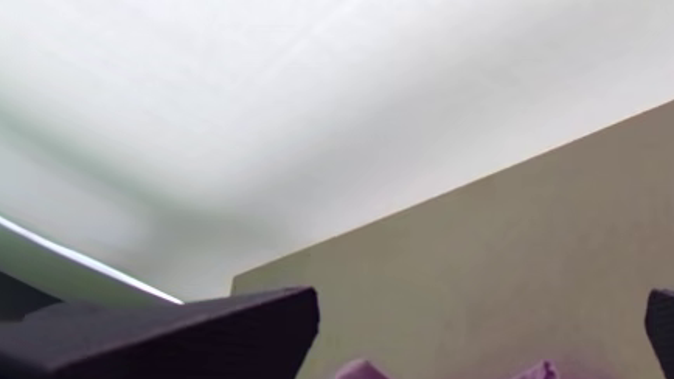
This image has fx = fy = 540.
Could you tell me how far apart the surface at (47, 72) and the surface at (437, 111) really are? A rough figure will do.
0.49 m
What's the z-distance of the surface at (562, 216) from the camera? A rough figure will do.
0.44 m
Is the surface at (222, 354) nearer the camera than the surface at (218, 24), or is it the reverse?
the surface at (222, 354)
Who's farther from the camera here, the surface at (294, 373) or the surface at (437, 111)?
the surface at (437, 111)
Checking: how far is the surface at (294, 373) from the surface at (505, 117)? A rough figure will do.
0.48 m
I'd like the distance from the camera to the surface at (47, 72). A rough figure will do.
0.60 m
